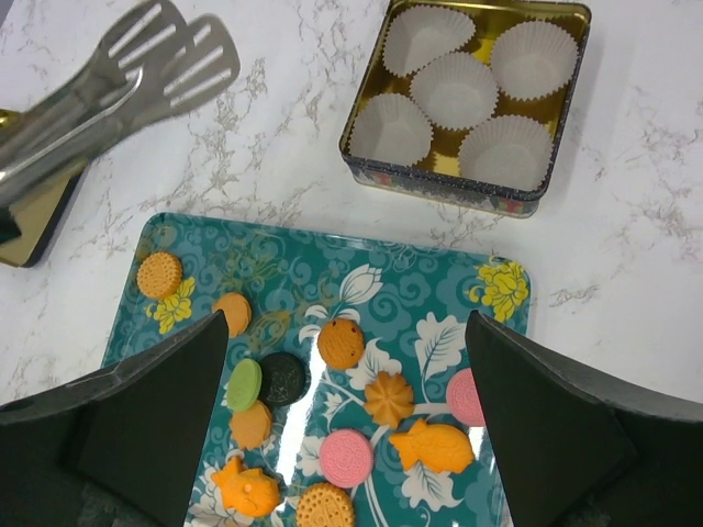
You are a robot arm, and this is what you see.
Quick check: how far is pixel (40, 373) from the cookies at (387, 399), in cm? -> About 37.6 cm.
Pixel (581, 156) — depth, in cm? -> About 36.5 cm.
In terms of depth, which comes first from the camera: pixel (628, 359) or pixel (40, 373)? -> Pixel (628, 359) is the nearer one.
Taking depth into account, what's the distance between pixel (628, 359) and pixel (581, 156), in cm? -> Around 17.1 cm.
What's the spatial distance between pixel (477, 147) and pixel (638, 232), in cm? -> About 14.5 cm apart.
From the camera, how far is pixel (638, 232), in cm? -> Roughly 34.1 cm.
